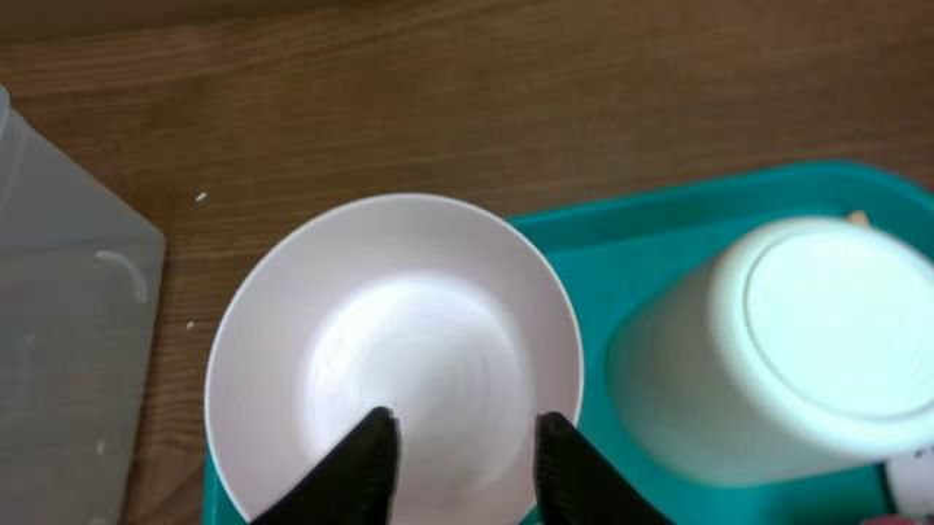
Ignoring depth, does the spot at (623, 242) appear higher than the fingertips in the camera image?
yes

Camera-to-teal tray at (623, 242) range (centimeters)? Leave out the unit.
21

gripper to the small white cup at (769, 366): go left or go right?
right

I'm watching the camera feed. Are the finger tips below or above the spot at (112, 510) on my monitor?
above

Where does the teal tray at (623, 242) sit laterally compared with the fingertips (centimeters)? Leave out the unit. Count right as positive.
+7

